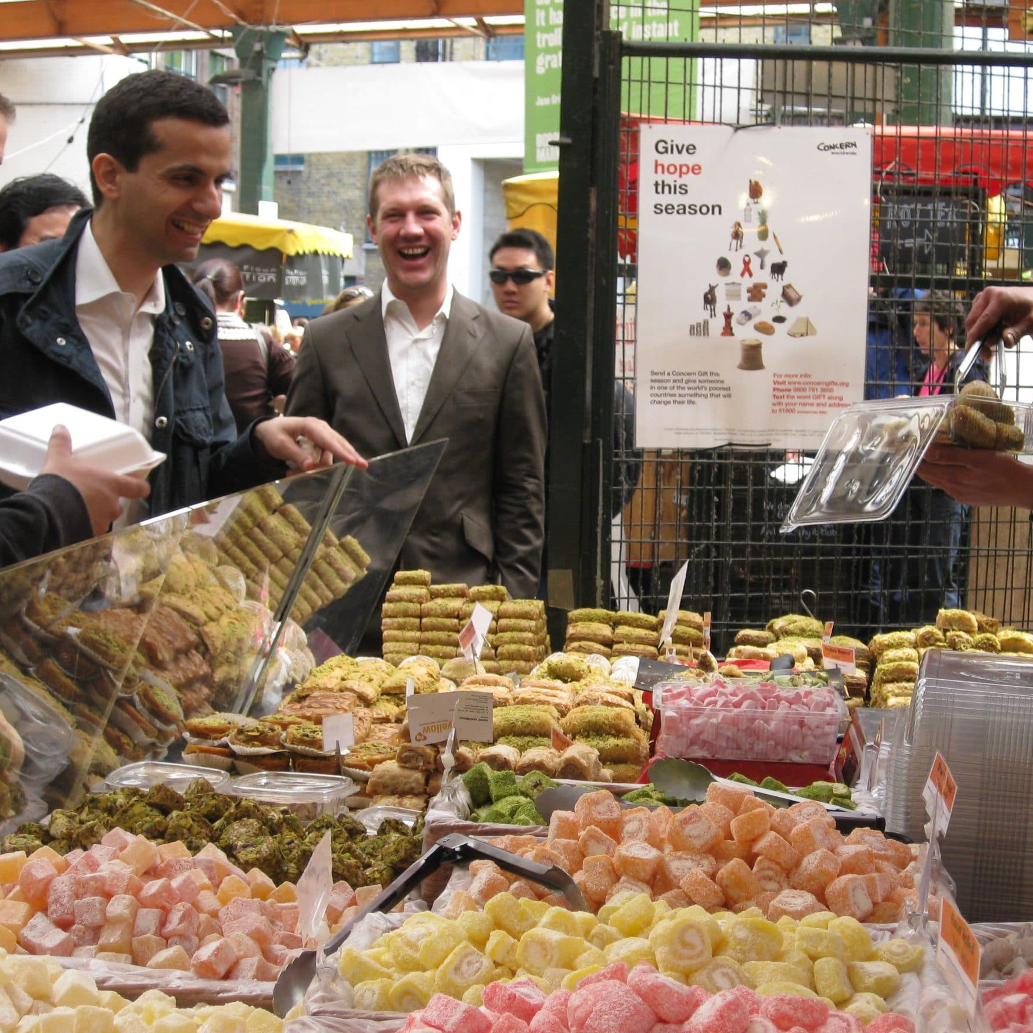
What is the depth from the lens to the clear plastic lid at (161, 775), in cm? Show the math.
Edge pixels: (106, 775), (230, 778)
Real size across the line of sight ≈ 23.2 cm
Size in pixels = √((230 − 106)² + (778 − 775)²) = 124 px
Focal length ≈ 1300 px
Distance from the camera = focal length × real size / size in pixels = 1300 × 23.2 / 124 = 243.2 cm
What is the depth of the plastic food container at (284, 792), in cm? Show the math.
Edge pixels: (225, 788), (348, 797)
Real size across the line of sight ≈ 22.9 cm
Size in pixels = √((348 − 225)² + (797 − 788)²) = 123 px
Distance from the camera = focal length × real size / size in pixels = 1300 × 22.9 / 123 = 242.0 cm
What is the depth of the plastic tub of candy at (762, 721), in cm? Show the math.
Edge pixels: (656, 703), (848, 711)
Real size across the line of sight ≈ 39.4 cm
Size in pixels = √((848 − 656)² + (711 − 703)²) = 192 px
Distance from the camera = focal length × real size / size in pixels = 1300 × 39.4 / 192 = 266.8 cm
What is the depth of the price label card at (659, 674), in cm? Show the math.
Edge pixels: (638, 658), (688, 668)
Real size across the line of sight ≈ 12.8 cm
Size in pixels = √((688 − 638)² + (668 − 658)²) = 51 px
Distance from the camera = focal length × real size / size in pixels = 1300 × 12.8 / 51 = 326.3 cm
